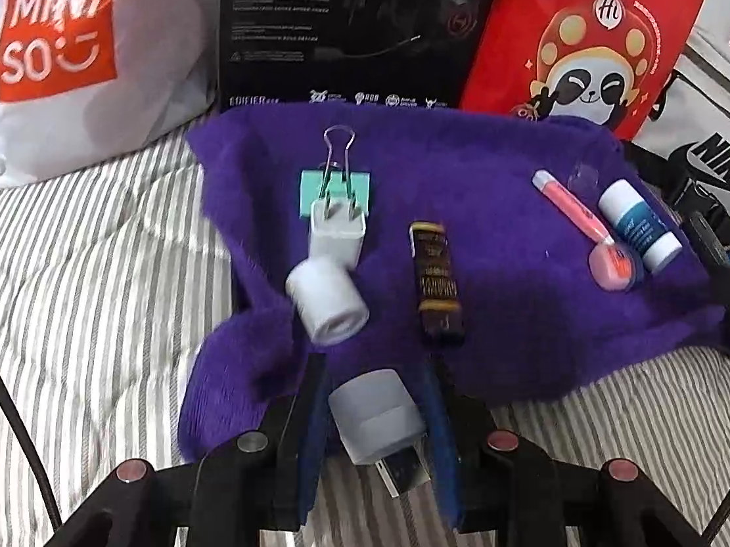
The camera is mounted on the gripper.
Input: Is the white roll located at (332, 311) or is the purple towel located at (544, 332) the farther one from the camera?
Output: the purple towel
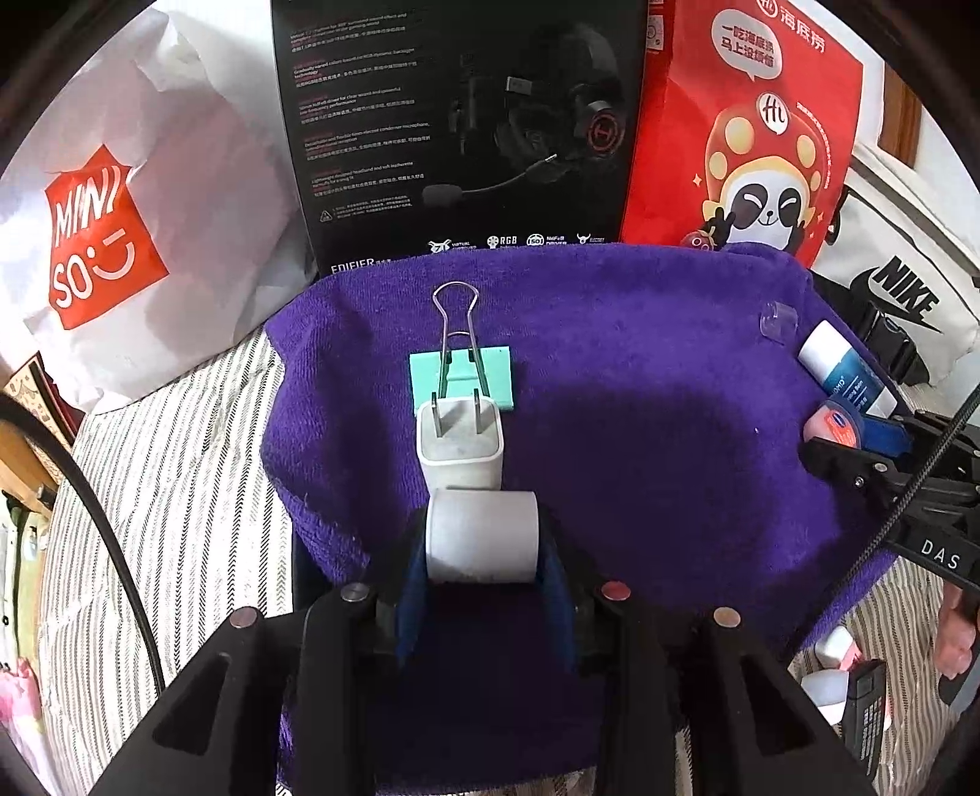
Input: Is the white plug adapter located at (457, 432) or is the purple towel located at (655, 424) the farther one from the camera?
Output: the purple towel
